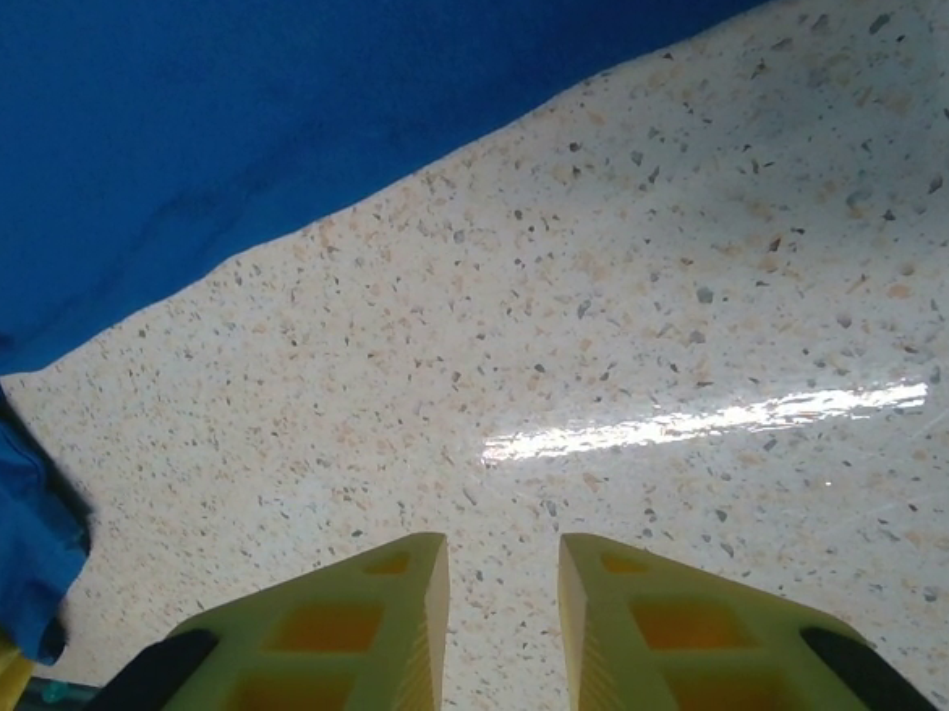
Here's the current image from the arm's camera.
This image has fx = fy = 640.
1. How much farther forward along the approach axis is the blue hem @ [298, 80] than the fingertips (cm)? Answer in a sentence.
Projected onto the approach axis, the distance from the fingertips to the blue hem @ [298, 80] comes to 10.6 centimetres.
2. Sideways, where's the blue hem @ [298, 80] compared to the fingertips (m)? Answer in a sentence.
The lateral move that lines the hand up with the blue hem @ [298, 80] is 0.052 metres to the left.
